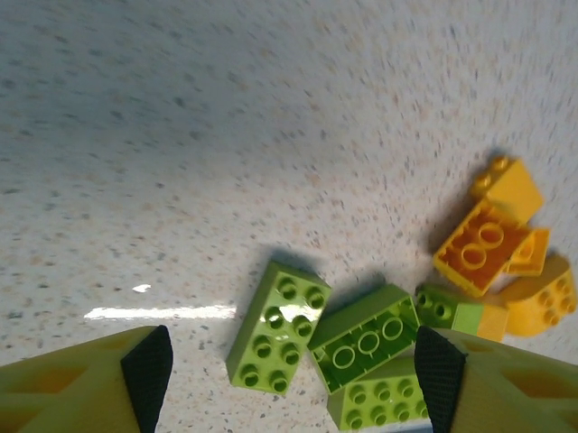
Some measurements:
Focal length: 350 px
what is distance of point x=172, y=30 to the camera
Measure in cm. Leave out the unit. 15.5
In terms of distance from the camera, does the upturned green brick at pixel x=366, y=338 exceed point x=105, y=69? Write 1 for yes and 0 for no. 1
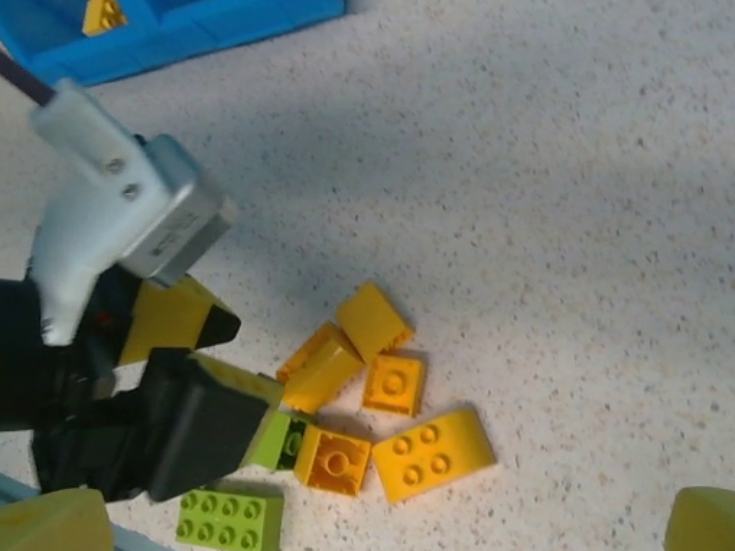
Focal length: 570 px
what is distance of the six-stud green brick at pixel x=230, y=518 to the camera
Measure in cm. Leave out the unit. 32.5
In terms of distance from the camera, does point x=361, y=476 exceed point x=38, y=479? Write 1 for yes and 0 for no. 1
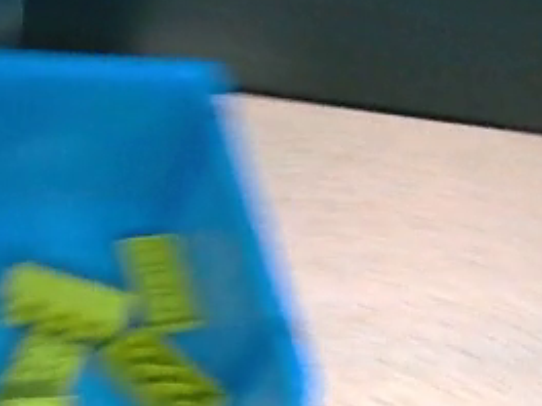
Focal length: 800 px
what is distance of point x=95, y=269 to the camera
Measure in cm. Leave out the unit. 50.0
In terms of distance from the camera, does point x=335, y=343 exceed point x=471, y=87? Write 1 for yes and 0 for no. 0
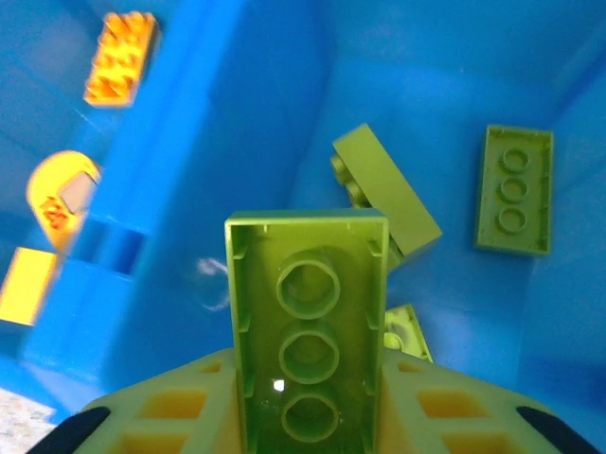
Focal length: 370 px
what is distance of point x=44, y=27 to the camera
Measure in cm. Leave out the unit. 20.7
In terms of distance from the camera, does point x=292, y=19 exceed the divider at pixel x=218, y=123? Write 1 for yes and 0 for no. 1
